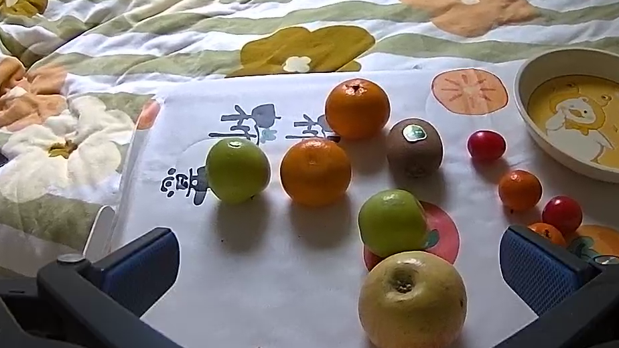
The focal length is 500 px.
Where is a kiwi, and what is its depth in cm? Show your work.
Pixel: (413, 144)
Edges: (414, 118), (414, 177)
Apparent span = 177 - 118 = 59 px
Real span ≈ 5.3 cm
Depth = focal length · real span / apparent span = 500 · 5.3 / 59 = 44.9 cm
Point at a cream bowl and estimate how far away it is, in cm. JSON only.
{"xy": [573, 60], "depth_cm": 52.4}
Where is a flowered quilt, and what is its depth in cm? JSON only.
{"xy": [47, 57], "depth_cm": 101.2}
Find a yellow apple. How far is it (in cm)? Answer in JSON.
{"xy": [413, 298], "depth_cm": 28.4}
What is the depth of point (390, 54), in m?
0.901
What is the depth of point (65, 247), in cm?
64.3
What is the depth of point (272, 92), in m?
0.546
